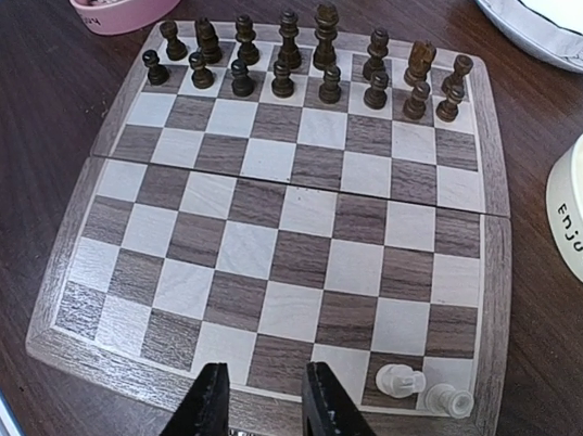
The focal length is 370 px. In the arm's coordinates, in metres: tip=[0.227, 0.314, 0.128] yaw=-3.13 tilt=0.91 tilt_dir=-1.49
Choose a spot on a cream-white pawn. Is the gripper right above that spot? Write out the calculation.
Cream-white pawn: pixel (397, 381)
Spot straight below the gripper: (281, 373)
Gap right in the image ≈ 0.054 m
Gap up in the image ≈ -0.008 m
Image right, in the arm's axes = (cos(yaw), sin(yaw)) = (cos(-3.13), sin(-3.13)) = (-1.000, -0.012)
Image up, in the arm's axes = (-sin(yaw), cos(yaw)) = (0.012, -1.000)
Move = gap right · image right + gap up · image up = 0.054 · (-1.000, -0.012) + (-0.008) · (0.012, -1.000) = (-0.054, 0.007) m
Target = tip + move = (0.227, 0.314) + (-0.054, 0.007) = (0.173, 0.321) m
Length of the move = √((-0.054)² + 0.007²) = 0.054 m
Lined up (within 0.02 m)? 0.054 ≥ 0.02, so no
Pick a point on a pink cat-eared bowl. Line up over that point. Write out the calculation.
Pink cat-eared bowl: pixel (127, 15)
Spot straight below the gripper: (281, 373)
Gap right in the image ≈ -0.137 m
Gap up in the image ≈ 0.301 m
Image right, in the arm's axes = (cos(yaw), sin(yaw)) = (cos(-3.13), sin(-3.13)) = (-1.000, -0.012)
Image up, in the arm's axes = (-sin(yaw), cos(yaw)) = (0.012, -1.000)
Move = gap right · image right + gap up · image up = -0.137 · (-1.000, -0.012) + 0.301 · (0.012, -1.000) = (0.141, -0.299) m
Target = tip + move = (0.227, 0.314) + (0.141, -0.299) = (0.368, 0.015) m
Length of the move = √(0.141² + (-0.299)²) = 0.331 m
Lined up already (within 0.02 m)? 0.331 ≥ 0.02, so no
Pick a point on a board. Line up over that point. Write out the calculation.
Board: pixel (265, 234)
Spot straight below the gripper: (281, 373)
Gap right in the image ≈ -0.007 m
Gap up in the image ≈ 0.077 m
Image right, in the arm's axes = (cos(yaw), sin(yaw)) = (cos(-3.13), sin(-3.13)) = (-1.000, -0.012)
Image up, in the arm's axes = (-sin(yaw), cos(yaw)) = (0.012, -1.000)
Move = gap right · image right + gap up · image up = -0.007 · (-1.000, -0.012) + 0.077 · (0.012, -1.000) = (0.008, -0.077) m
Target = tip + move = (0.227, 0.314) + (0.008, -0.077) = (0.235, 0.237) m
Length of the move = √(0.008² + (-0.077)²) = 0.077 m
Lined up already (within 0.02 m)? 0.077 ≥ 0.02, so no
